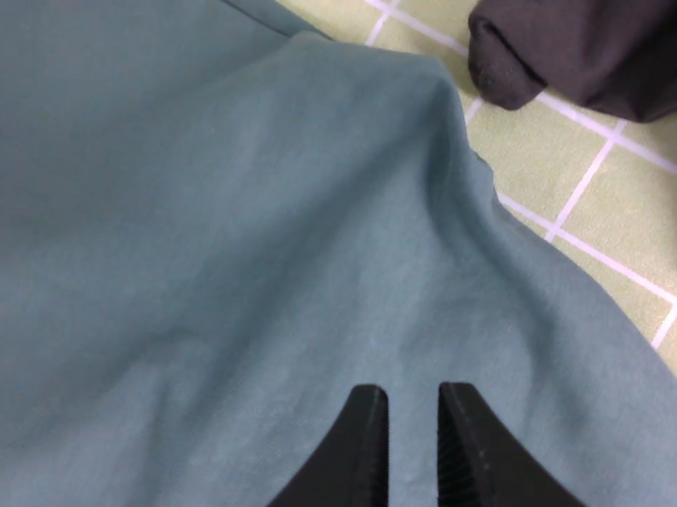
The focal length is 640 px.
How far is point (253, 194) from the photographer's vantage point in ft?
0.716

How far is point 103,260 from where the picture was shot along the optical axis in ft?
0.755

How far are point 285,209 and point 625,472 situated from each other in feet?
0.450

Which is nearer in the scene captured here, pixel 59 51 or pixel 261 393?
pixel 261 393

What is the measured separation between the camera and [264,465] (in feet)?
0.684

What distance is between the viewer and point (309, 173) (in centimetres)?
21.3

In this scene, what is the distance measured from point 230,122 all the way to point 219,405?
0.096 metres

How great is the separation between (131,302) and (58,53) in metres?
0.102

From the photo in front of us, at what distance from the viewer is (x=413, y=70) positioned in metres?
0.201

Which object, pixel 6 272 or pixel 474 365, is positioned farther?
pixel 6 272

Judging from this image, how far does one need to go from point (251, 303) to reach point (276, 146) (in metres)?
0.053

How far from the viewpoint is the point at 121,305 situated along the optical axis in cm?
22.9

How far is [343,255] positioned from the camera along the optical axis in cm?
20.4

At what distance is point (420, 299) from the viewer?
0.201 m

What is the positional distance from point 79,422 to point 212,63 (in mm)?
135

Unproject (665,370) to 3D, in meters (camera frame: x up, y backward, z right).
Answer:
(-0.037, -0.194, 0.103)

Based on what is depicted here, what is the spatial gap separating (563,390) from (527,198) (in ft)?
0.212

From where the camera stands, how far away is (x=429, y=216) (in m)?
0.198

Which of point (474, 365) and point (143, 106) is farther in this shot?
point (143, 106)

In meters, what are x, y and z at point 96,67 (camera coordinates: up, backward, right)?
(0.070, -0.250, -0.090)

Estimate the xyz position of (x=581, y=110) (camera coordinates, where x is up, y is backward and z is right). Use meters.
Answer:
(0.049, -0.216, 0.084)
